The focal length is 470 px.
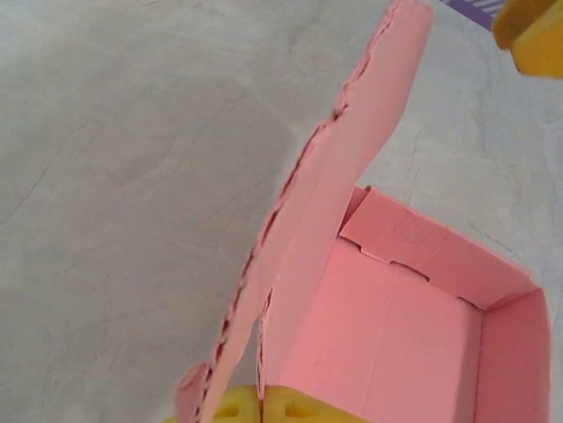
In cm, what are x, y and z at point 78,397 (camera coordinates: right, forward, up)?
(-8.3, 18.4, -7.5)

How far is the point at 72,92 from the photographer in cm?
27.9

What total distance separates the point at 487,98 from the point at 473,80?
24 mm

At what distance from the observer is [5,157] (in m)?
0.238

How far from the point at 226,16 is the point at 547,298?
0.309 metres

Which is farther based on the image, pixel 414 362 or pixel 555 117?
pixel 555 117

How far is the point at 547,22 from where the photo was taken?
0.641ft

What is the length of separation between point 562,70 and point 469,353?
0.147 metres

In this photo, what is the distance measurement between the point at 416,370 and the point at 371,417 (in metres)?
0.038

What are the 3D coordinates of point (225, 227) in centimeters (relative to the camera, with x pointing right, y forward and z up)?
(-3.1, 25.9, -0.9)

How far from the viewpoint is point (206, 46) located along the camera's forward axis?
1.139 feet

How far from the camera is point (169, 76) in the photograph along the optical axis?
316mm

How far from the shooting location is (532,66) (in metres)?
0.207

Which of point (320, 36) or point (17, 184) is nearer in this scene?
point (17, 184)

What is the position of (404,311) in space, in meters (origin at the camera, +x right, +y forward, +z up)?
(0.067, 0.260, -0.055)

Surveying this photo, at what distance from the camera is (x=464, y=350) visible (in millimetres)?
258

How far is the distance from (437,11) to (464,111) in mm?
161

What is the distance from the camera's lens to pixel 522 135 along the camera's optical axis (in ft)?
1.374

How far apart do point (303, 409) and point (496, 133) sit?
0.386m

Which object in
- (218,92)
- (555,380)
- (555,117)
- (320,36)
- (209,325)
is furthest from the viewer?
(555,117)

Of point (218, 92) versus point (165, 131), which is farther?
point (218, 92)

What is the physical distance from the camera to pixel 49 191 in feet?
0.772

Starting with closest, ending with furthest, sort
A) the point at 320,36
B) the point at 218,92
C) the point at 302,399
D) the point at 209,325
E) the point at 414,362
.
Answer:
1. the point at 302,399
2. the point at 209,325
3. the point at 414,362
4. the point at 218,92
5. the point at 320,36
